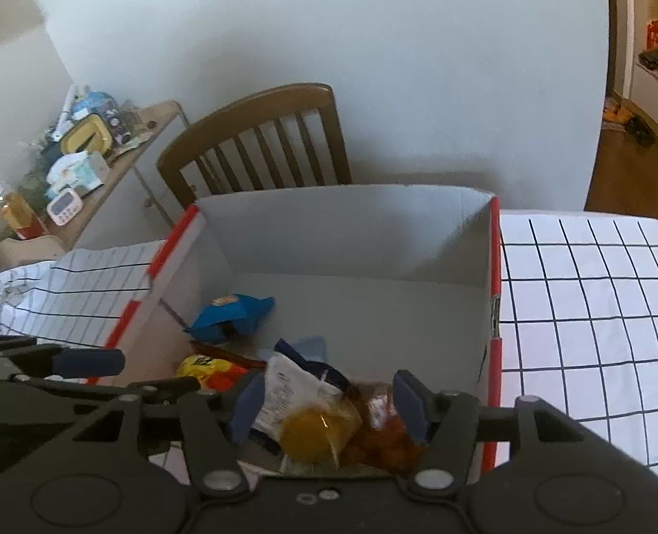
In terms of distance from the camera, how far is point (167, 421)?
0.249 ft

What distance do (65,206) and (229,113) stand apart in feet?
1.424

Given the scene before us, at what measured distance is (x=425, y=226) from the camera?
28.5 centimetres

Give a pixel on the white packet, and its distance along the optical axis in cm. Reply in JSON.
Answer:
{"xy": [289, 389], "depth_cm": 25.4}

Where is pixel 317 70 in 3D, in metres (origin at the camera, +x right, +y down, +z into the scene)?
(-0.031, -0.534, 0.867)

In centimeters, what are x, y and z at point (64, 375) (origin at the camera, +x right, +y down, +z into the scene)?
(-15.6, 6.0, 16.1)

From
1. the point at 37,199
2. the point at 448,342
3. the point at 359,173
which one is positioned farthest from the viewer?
the point at 359,173

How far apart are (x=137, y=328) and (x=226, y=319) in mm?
78

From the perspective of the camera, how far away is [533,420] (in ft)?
0.227

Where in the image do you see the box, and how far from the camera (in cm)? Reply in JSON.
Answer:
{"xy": [347, 230], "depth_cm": 31.5}

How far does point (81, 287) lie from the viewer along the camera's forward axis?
1.631 feet

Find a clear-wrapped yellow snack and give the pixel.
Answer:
[318, 430]

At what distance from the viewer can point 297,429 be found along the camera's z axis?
0.215 meters

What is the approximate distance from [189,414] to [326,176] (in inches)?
36.82

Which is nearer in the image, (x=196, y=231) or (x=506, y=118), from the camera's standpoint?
(x=196, y=231)

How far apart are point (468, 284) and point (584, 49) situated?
90.4cm

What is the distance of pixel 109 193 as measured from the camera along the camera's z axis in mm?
691

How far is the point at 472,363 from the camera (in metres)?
0.270

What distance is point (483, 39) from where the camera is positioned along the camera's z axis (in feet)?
2.371

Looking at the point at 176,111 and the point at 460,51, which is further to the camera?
the point at 176,111
